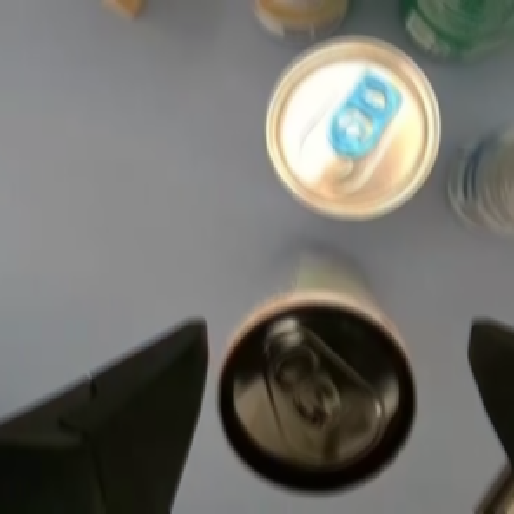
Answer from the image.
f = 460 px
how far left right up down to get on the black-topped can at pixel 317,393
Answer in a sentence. Relative to where the gripper currently aims, the black-topped can at pixel 317,393 lies 0.004 meters to the left and 0.024 meters down.
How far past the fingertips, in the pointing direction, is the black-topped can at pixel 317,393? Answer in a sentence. Only counting the approach direction, the black-topped can at pixel 317,393 is forward of the fingertip plane by 0.013 meters.
